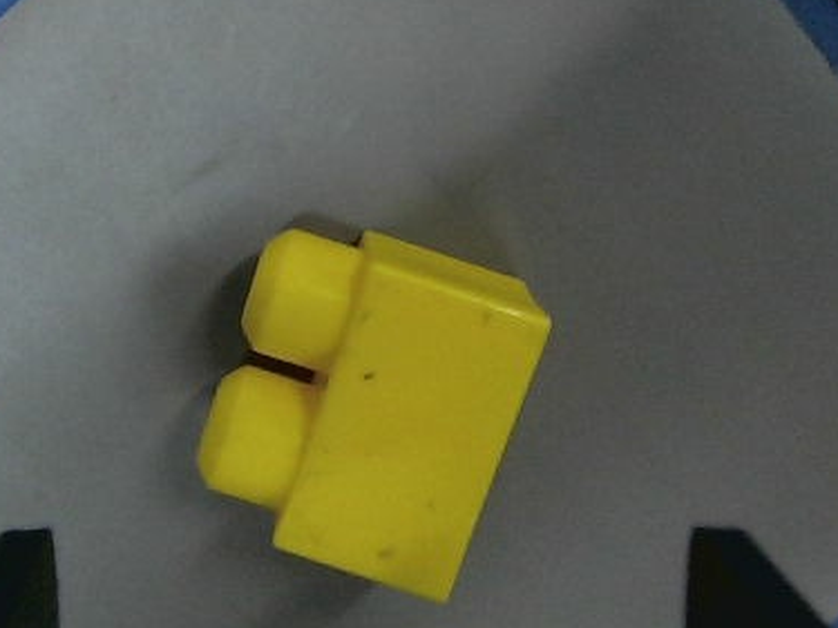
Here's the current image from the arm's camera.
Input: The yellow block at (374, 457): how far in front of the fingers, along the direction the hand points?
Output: Roughly 4.3 centimetres ahead of the tips.
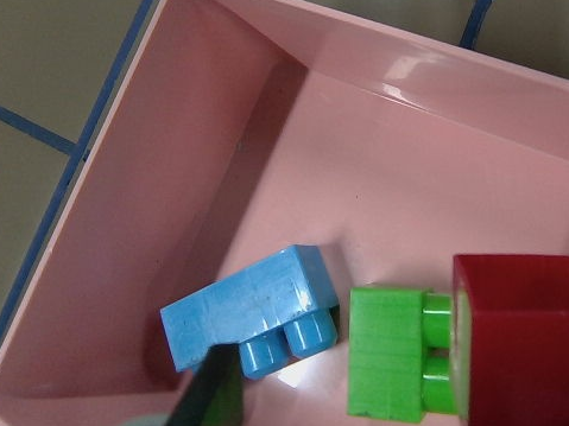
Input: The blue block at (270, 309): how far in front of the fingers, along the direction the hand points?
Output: Roughly 13.7 centimetres ahead of the tips.
